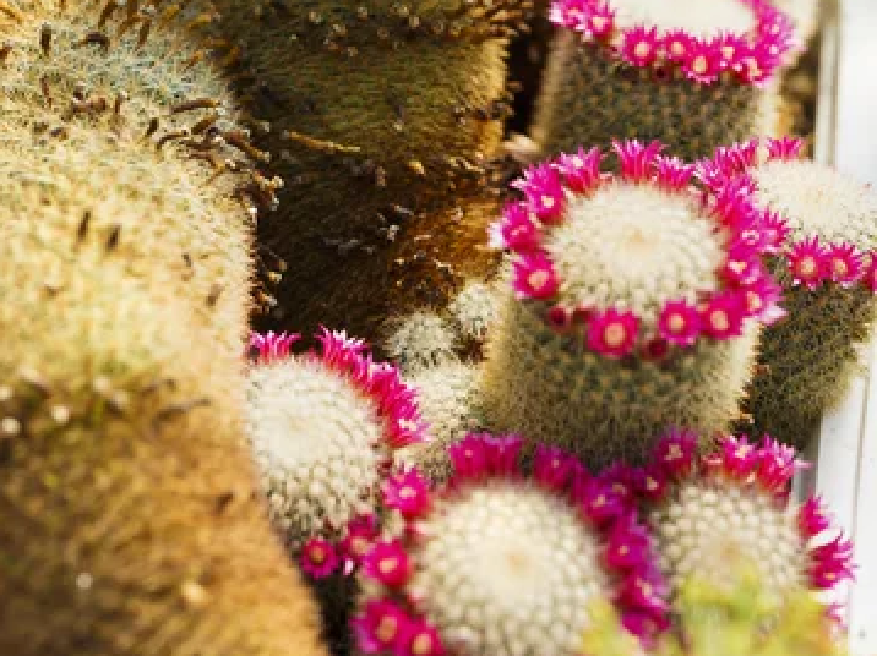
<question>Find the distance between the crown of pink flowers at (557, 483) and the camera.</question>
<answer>Maybe 61.5 centimeters.</answer>
